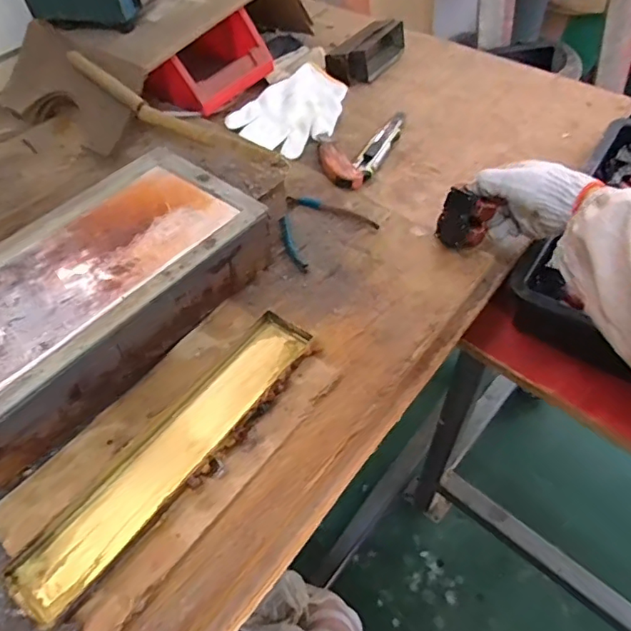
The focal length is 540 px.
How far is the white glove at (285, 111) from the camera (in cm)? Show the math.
Opposite edges: (253, 143), (341, 82)
Real size across the view ≈ 16.0 cm
Size in the image = sqrt((341 - 253)^2 + (143 - 82)^2) = 107 px
Depth = focal length * real size / size in the image = 540 * 16.0 / 107 = 80.7 cm
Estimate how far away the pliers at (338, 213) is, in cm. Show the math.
Opposite edges: (279, 227), (379, 227)
Real size across the view ≈ 11.7 cm
Size in the image = 379 - 279 = 100 px
Depth = focal length * real size / size in the image = 540 * 11.7 / 100 = 63.2 cm
